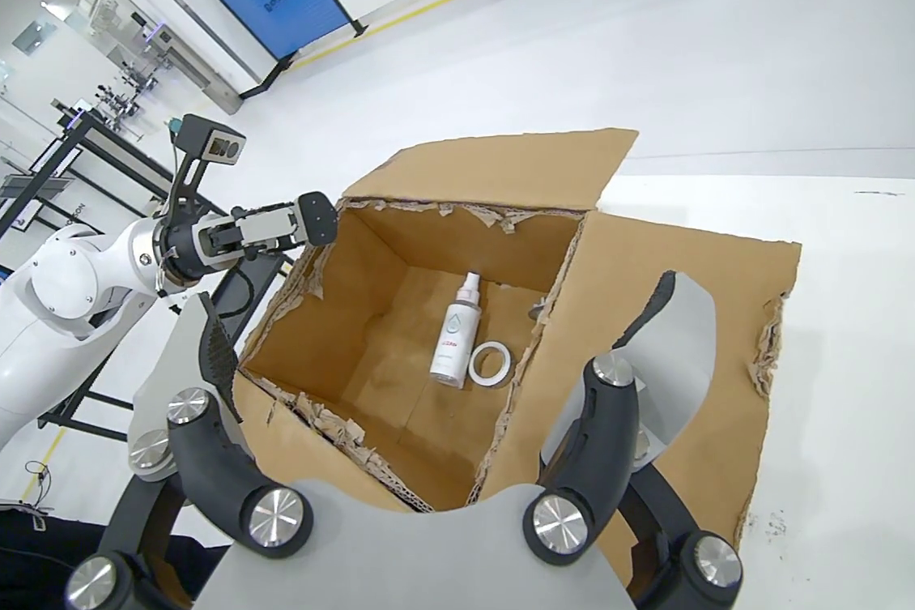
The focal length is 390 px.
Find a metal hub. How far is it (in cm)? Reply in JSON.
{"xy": [560, 525], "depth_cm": 5.6}
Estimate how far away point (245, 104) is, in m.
4.392
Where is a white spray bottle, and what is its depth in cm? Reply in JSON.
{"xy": [456, 340], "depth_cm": 42.8}
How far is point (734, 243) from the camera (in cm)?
22.1
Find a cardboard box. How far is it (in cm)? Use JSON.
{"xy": [344, 343], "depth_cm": 49.6}
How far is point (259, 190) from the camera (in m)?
2.854
